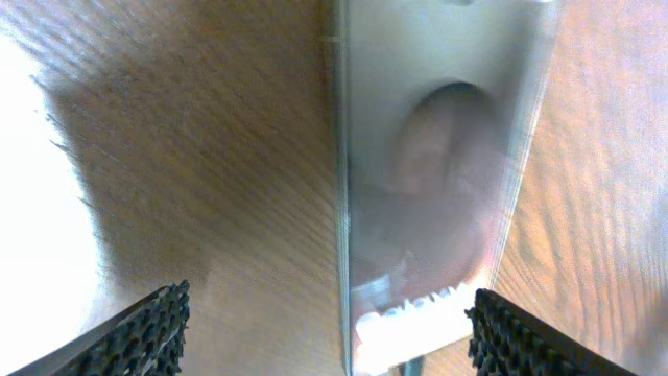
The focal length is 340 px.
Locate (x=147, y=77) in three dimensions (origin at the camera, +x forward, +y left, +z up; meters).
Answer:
(0.091, 0.051, 0.030)

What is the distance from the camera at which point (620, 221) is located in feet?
0.802

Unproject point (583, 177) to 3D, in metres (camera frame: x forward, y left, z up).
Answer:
(0.200, -0.147, 0.007)

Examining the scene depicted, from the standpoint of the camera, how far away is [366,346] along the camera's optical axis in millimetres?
168

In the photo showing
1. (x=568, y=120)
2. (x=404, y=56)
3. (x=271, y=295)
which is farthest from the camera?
(x=568, y=120)

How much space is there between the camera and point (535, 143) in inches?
6.64

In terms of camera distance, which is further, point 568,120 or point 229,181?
point 568,120

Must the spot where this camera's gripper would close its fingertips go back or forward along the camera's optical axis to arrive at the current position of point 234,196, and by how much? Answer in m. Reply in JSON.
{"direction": "forward", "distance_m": 0.019}

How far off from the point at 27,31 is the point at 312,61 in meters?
0.070

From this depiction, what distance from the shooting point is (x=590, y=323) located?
297 mm

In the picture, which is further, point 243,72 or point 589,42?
point 589,42

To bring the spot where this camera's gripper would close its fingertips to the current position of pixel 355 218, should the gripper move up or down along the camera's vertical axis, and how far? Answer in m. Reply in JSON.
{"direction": "up", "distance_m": 0.022}

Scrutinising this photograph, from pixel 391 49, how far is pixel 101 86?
3.40 inches

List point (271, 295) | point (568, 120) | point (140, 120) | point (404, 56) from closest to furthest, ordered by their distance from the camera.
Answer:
point (140, 120) < point (404, 56) < point (271, 295) < point (568, 120)

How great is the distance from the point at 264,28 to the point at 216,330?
111mm

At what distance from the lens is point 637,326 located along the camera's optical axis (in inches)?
14.07

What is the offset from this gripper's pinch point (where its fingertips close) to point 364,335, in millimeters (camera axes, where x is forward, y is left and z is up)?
(69, -15, -38)

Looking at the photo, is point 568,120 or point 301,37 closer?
point 301,37

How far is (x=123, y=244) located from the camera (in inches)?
4.14

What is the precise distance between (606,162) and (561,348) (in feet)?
0.630

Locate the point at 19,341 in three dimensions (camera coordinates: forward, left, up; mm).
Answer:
(103, 97, -47)

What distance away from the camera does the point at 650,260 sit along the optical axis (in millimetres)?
300

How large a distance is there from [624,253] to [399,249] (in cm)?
23.7

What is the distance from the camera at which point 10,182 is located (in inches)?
3.42

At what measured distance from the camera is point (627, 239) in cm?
26.1

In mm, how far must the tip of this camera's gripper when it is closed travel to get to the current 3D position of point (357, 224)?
47

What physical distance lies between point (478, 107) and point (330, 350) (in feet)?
0.429
